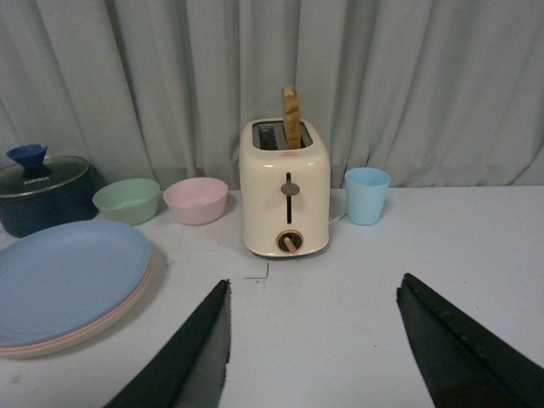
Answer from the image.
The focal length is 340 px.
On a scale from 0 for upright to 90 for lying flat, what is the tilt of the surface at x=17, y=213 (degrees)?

About 4 degrees.

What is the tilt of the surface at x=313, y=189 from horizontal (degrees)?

About 85 degrees.

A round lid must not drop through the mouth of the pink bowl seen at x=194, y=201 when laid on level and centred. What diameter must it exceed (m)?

About 0.11 m.

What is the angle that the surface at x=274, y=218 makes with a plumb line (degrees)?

About 1 degree.

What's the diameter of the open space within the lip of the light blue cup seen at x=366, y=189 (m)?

About 0.07 m.

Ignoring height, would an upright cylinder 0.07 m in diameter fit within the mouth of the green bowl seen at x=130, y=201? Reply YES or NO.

YES.

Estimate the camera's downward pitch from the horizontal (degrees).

About 29 degrees.

